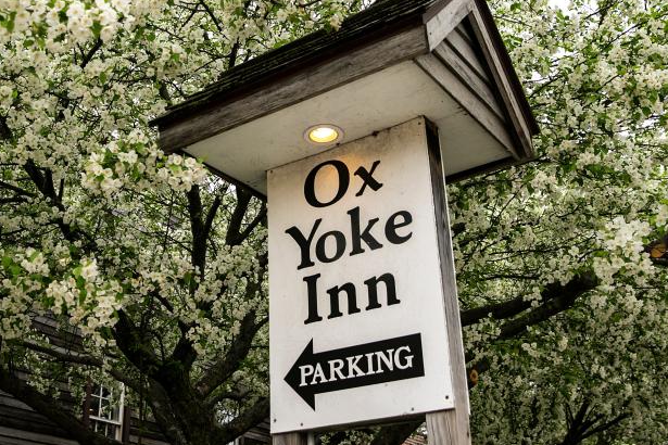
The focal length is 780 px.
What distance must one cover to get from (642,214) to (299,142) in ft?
11.9

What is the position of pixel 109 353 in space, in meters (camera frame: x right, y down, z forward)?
(-2.44, 1.42, 8.35)

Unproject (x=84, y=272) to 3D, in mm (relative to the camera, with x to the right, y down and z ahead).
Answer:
(-1392, 283, 4252)

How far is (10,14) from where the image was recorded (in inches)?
141

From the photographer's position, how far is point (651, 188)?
757 centimetres

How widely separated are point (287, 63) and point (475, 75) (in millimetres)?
1050

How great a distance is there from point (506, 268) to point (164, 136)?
5.37 m

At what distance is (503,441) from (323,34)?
10531 mm

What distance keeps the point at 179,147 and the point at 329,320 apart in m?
1.37

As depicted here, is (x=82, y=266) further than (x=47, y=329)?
No

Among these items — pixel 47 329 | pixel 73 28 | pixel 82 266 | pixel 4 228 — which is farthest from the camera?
pixel 47 329

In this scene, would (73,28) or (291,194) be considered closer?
(73,28)

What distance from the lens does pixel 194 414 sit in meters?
6.83

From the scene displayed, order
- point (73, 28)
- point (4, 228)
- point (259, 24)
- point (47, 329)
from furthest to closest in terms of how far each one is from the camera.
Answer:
1. point (47, 329)
2. point (4, 228)
3. point (259, 24)
4. point (73, 28)

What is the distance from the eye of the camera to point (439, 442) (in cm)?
361

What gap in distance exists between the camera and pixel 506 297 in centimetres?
1081

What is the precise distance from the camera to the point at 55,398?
35.7 ft

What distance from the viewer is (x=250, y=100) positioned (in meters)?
4.24

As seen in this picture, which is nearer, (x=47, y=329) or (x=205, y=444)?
(x=205, y=444)

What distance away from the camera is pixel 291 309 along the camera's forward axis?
4273 millimetres

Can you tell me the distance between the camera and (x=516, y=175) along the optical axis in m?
6.83

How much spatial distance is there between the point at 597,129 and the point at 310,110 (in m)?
3.56

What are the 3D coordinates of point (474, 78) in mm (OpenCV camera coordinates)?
(762, -790, 4322)
